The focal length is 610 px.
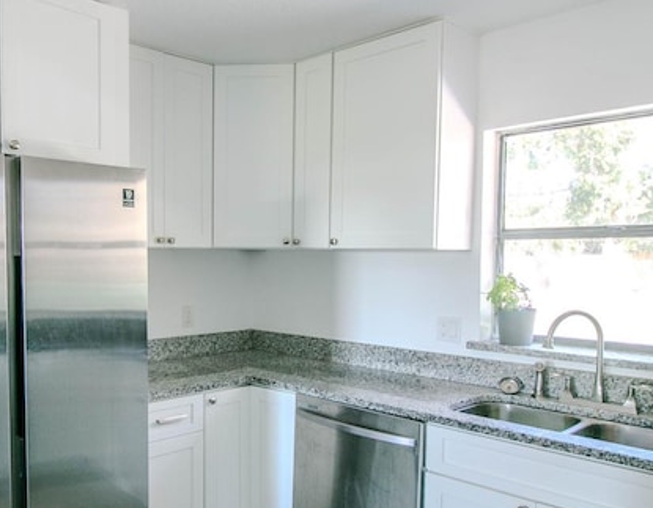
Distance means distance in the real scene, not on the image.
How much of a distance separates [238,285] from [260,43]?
1352mm

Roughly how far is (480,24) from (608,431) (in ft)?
5.41

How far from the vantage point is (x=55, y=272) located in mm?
1837

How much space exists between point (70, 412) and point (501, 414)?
1.61 m

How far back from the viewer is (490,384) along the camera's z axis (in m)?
2.61

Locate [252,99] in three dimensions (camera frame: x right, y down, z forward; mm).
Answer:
(-364, -747, 3003)

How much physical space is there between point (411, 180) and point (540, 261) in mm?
670

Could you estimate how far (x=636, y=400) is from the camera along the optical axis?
2232mm

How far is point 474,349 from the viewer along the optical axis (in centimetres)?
267

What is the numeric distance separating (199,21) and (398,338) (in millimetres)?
1654

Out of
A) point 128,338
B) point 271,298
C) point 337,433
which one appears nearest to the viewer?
point 128,338

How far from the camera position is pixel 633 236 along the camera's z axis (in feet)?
8.03

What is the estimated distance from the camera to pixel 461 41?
262 cm

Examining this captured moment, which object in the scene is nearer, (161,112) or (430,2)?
(430,2)

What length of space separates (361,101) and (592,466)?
1690mm

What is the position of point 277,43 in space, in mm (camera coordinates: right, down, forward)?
(-220, -925, 2743)

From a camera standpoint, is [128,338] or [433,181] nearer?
[128,338]

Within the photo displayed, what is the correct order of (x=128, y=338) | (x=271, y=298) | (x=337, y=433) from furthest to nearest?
(x=271, y=298) → (x=337, y=433) → (x=128, y=338)

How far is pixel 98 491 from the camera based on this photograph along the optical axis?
6.36 ft

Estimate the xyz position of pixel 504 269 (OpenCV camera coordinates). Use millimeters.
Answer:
(784, 75, 2783)

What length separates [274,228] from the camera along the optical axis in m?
2.99

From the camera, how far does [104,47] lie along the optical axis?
2.24 metres
